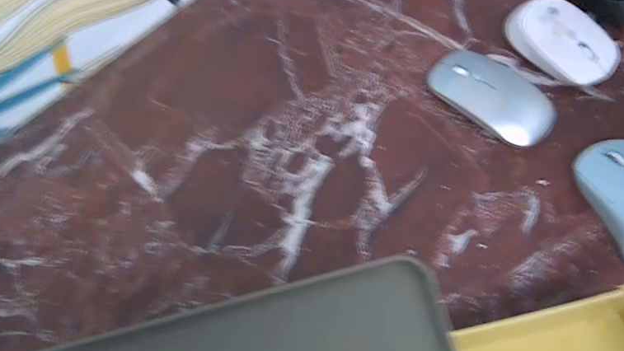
Would shoving the white mouse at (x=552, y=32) leftward bring it closer to the middle of the picture?

yes

When the white mouse is dragged toward the photo's centre, which side of it trails, right or left?

right

